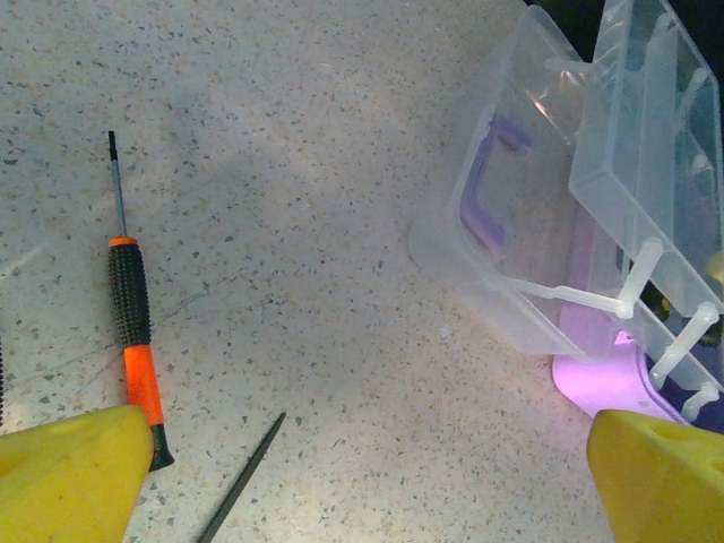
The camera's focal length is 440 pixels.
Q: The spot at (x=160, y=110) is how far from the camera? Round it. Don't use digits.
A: Nine inches
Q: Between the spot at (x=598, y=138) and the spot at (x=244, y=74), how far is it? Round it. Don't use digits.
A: Eight inches
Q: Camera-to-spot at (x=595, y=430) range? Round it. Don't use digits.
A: Four inches
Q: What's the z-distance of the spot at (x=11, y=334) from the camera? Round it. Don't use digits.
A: Six inches
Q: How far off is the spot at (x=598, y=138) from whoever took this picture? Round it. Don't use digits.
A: Eight inches
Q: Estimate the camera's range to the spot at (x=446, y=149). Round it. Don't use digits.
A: Thirteen inches
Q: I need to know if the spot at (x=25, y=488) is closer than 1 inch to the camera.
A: Nope
